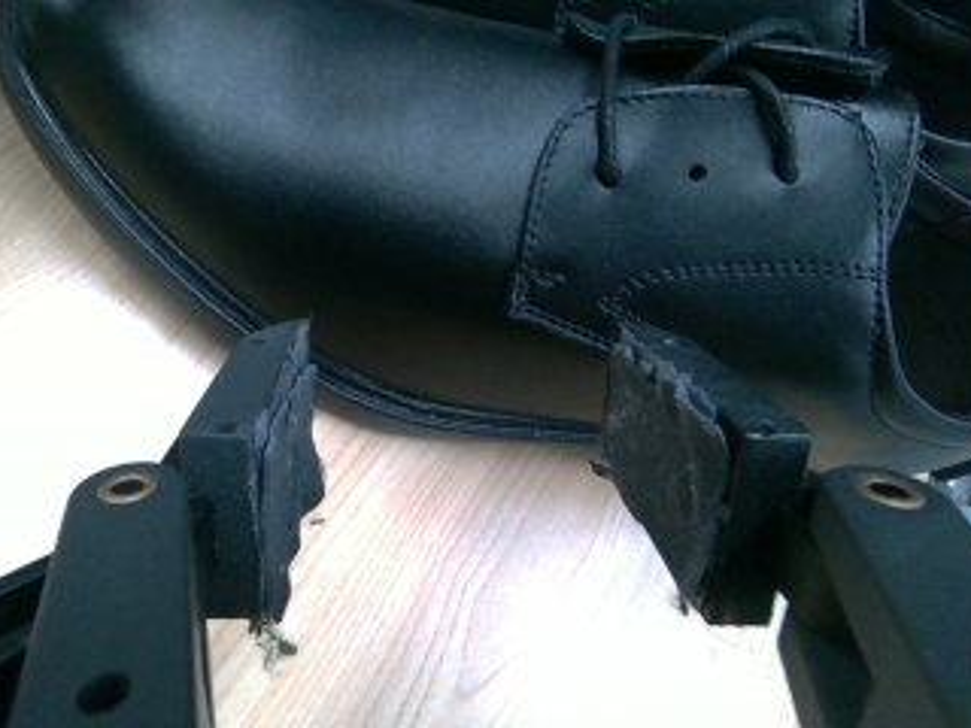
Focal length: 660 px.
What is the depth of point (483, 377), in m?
0.163
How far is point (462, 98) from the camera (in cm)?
14.0
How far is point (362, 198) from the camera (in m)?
0.142
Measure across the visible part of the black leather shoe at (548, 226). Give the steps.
Physical size ≈ 22.9 cm
Endpoints: (76, 194), (936, 253)
Size in the image = √((936 - 76)² + (253 - 194)²) = 862 px
